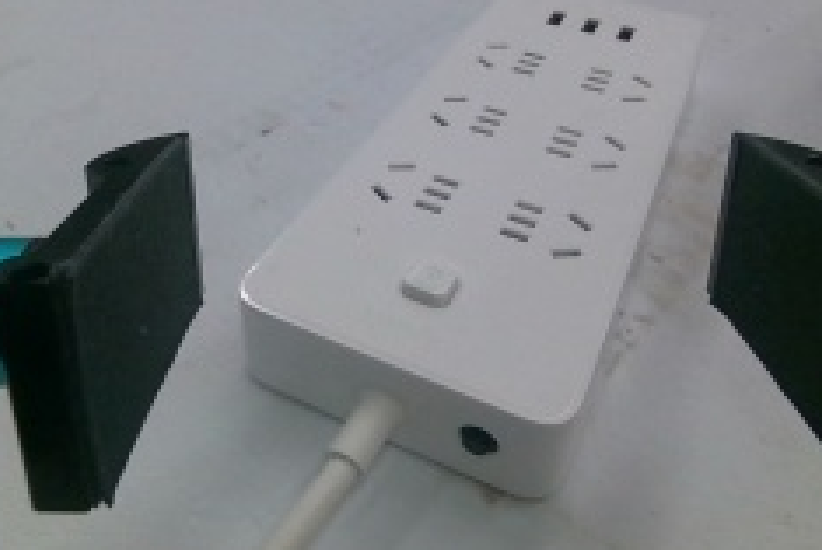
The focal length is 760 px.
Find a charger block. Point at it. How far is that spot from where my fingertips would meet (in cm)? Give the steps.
Where the fingertips would meet: pixel (453, 225), depth: about 11.4 cm
Charger block: pixel (431, 292), depth: about 18.2 cm
Ahead = object depth - fingertip depth = 18.2 - 11.4 = 6.8 cm
Right of the fingertips: about 0.1 cm
Down from the fingertips: about 2.1 cm
Distance = sqrt(ahead^2 + right^2 + down^2) = sqrt(6.8^2 + 0.1^2 + 2.1^2) = 7.1 cm
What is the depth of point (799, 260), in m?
0.090
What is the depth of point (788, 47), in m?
0.352
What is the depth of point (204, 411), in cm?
19.3
